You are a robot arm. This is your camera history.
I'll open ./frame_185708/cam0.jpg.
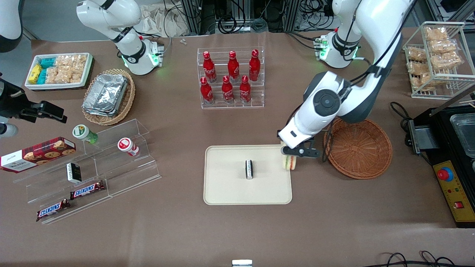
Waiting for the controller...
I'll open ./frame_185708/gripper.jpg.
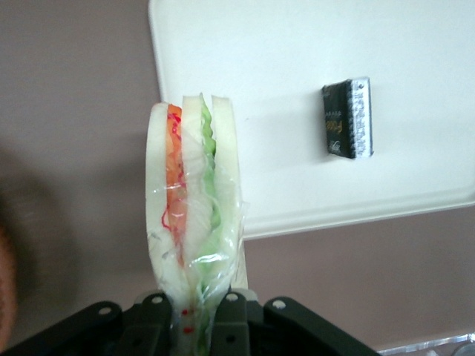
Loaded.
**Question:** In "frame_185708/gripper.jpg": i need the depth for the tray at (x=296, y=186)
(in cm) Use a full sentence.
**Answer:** The picture puts the tray at (x=296, y=186) at a depth of 32.9 cm.

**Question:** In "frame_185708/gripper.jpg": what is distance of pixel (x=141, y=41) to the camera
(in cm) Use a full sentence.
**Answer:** The distance from the camera to pixel (x=141, y=41) comes out to 28.1 cm.

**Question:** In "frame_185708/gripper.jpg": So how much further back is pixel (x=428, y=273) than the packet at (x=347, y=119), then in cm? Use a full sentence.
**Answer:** With the packet at (x=347, y=119) set to zero depth, pixel (x=428, y=273) sits at 10.7 cm.

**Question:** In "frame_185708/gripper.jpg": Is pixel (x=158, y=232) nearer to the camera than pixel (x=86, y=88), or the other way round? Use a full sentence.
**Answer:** Depth-wise, of pixel (x=86, y=88) and pixel (x=158, y=232), the nearer is pixel (x=158, y=232).

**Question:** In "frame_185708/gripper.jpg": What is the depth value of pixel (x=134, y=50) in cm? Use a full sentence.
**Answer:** The depth of pixel (x=134, y=50) is 28.1 cm.

